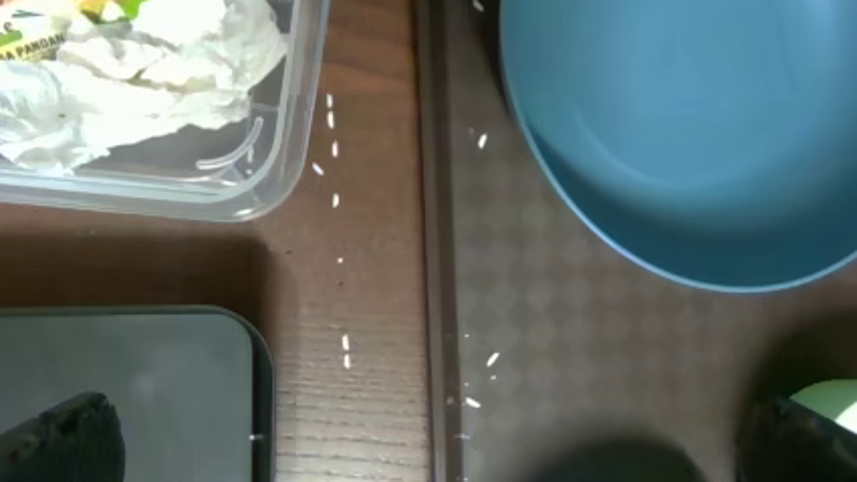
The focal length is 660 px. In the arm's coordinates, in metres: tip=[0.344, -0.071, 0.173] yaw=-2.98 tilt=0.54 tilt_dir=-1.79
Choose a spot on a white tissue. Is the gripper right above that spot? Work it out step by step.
White tissue: pixel (140, 79)
Going straight down, the gripper lands at: (332, 297)
Error right in the image ≈ -0.069 m
Error up in the image ≈ 0.078 m
Image right, in the arm's axes = (cos(yaw), sin(yaw)) = (cos(-2.98), sin(-2.98)) = (-0.987, -0.161)
Image up, in the arm's axes = (-sin(yaw), cos(yaw)) = (0.161, -0.987)
Move = error right × image right + error up × image up = -0.069 × (-0.987, -0.161) + 0.078 × (0.161, -0.987) = (0.081, -0.066) m
New position = tip + move = (0.344, -0.071) + (0.081, -0.066) = (0.425, -0.137) m
Length of the move = √(0.081² + (-0.066)²) = 0.104 m
Lined up (within 0.02 m)? 0.104 ≥ 0.02, so no
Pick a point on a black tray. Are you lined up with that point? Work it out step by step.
Black tray: pixel (638, 357)
Going straight down, the gripper lands at: (332, 297)
Error right in the image ≈ 0.137 m
Error up in the image ≈ -0.027 m
Image right, in the arm's axes = (cos(yaw), sin(yaw)) = (cos(-2.98), sin(-2.98)) = (-0.987, -0.161)
Image up, in the arm's axes = (-sin(yaw), cos(yaw)) = (0.161, -0.987)
Move = error right × image right + error up × image up = 0.137 × (-0.987, -0.161) + (-0.027) × (0.161, -0.987) = (-0.140, 0.005) m
New position = tip + move = (0.344, -0.071) + (-0.140, 0.005) = (0.204, -0.066) m
Length of the move = √((-0.140)² + 0.005²) = 0.140 m
Lined up (within 0.02 m)? 0.140 ≥ 0.02, so no
